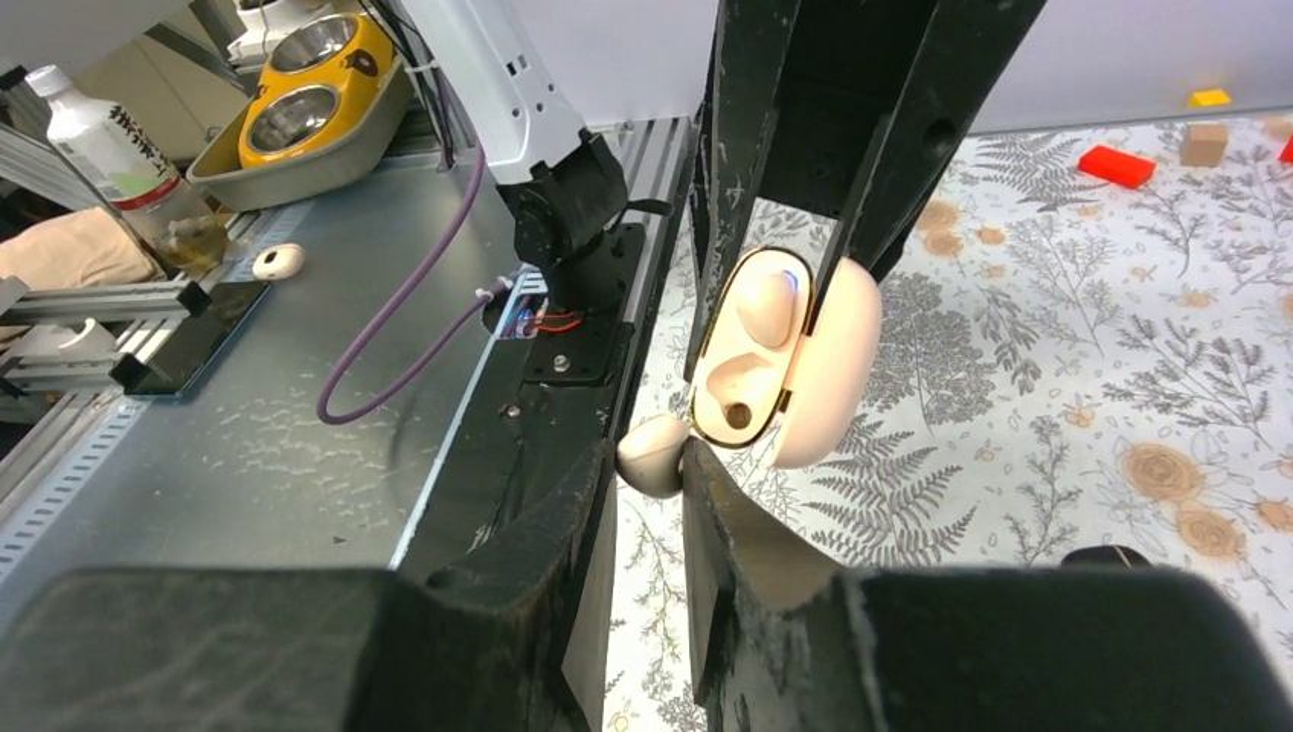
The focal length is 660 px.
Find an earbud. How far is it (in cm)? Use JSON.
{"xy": [766, 298], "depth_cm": 16.1}
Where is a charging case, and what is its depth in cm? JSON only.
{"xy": [801, 380], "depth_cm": 15.4}
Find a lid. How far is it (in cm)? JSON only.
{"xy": [46, 80], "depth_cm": 63.8}
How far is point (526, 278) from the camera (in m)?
0.63
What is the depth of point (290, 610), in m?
0.03
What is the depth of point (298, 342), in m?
0.64
